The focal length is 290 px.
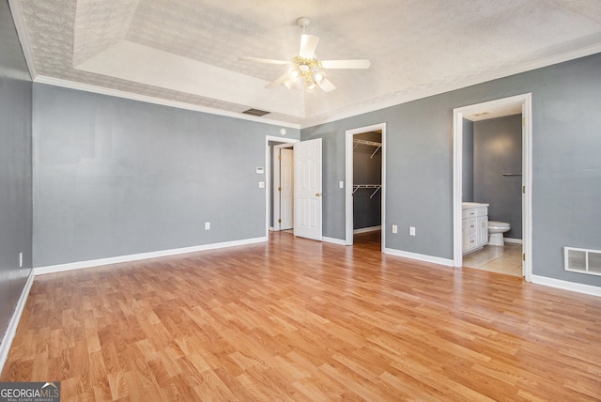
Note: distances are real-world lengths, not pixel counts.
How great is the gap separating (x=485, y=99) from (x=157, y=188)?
15.7ft

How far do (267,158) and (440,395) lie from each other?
492cm

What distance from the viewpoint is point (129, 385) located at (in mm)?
1570

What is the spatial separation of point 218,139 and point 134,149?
137cm

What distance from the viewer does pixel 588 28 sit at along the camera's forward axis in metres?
2.63

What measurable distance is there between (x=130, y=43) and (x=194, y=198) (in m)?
2.35

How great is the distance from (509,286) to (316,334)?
239cm

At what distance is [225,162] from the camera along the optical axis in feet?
17.3

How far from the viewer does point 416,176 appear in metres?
4.40

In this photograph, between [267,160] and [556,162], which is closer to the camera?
[556,162]

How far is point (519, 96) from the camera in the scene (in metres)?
3.32

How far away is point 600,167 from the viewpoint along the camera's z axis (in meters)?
2.85

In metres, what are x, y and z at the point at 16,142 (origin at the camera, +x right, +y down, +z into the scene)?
(-2.46, -0.51, 2.49)

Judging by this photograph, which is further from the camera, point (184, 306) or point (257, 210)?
point (257, 210)

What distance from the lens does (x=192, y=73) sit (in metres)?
4.20

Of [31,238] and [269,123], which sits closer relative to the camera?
[31,238]

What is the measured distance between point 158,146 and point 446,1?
416 centimetres

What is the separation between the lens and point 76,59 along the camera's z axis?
3252 mm

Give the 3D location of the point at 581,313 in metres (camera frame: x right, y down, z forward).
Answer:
(2.41, 0.96, 2.46)

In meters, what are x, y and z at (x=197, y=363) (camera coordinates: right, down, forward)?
(-0.64, 1.01, 1.78)

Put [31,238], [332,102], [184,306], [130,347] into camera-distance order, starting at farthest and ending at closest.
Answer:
[332,102] → [31,238] → [184,306] → [130,347]

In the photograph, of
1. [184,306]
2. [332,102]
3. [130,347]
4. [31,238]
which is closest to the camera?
[130,347]

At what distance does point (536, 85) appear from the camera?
3203 millimetres
